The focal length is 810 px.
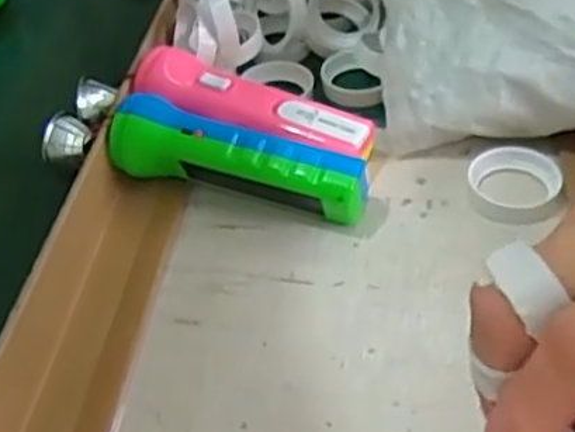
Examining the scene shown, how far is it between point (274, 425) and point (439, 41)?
262 millimetres

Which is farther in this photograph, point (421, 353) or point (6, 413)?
point (421, 353)

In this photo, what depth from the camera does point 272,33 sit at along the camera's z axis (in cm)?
64.0

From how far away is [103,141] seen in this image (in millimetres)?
496

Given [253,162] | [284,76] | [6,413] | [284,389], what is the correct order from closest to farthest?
[6,413] < [284,389] < [253,162] < [284,76]

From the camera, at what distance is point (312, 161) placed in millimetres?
469

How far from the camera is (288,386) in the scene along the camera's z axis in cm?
40.3

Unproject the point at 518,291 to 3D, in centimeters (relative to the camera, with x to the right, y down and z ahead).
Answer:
(5.3, 1.8, 18.8)

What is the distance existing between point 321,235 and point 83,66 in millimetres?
881

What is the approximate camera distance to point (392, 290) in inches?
17.46

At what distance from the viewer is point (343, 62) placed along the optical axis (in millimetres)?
603

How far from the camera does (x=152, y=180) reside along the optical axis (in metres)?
0.51

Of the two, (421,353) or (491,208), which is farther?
(491,208)

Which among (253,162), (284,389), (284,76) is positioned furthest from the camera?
(284,76)

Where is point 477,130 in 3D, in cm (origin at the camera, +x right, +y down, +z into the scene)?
(11.8, -5.3, 50.3)

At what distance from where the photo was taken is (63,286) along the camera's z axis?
0.42 metres

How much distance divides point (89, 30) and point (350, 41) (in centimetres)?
73.7

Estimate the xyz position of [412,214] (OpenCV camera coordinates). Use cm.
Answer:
(7.5, -0.1, 48.7)

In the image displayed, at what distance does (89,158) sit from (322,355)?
189mm

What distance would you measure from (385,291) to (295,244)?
0.06 m

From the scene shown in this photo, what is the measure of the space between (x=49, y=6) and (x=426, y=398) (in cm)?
98.6

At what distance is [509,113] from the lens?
493 mm

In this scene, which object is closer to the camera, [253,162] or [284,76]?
[253,162]
